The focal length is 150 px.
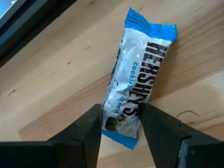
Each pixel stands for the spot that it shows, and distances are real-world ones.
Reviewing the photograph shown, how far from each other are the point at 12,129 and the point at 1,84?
1.67 inches

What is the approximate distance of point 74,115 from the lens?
11.6 cm

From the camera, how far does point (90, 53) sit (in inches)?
4.09

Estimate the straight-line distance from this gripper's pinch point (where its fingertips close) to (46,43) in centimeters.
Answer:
7.9

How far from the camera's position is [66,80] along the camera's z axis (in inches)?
4.41

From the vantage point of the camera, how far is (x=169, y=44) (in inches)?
3.36

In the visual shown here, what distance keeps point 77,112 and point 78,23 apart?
0.213 ft

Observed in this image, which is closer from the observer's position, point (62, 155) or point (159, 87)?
point (62, 155)

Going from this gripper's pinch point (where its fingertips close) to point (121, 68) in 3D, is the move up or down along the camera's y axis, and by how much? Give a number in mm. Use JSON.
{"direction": "up", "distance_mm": 28}

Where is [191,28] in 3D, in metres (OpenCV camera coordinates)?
(0.044, -0.031, 0.085)

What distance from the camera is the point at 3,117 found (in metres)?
0.137

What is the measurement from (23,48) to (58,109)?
0.059 m

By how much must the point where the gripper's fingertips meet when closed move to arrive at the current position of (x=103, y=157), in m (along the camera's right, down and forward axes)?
(-0.016, 0.035, 0.001)

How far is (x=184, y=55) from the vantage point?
0.288ft

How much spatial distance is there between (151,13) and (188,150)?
0.249 feet

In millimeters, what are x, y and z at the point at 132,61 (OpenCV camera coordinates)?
(12, -13, 88)

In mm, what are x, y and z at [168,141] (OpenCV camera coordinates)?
(26, 26, 69)

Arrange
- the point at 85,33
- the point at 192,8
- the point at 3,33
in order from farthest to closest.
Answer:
the point at 3,33, the point at 85,33, the point at 192,8

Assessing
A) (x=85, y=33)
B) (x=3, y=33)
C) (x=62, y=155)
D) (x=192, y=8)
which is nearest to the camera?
(x=62, y=155)

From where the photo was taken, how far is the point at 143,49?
8.6 centimetres

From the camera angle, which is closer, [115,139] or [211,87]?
[211,87]

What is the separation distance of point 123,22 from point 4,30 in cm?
10.3

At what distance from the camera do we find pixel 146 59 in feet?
0.287

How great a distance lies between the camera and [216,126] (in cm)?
8.6

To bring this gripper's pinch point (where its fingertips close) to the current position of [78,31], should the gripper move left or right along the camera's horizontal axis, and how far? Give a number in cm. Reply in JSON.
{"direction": "left", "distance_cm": 3.3}

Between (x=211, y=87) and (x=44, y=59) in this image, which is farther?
(x=44, y=59)
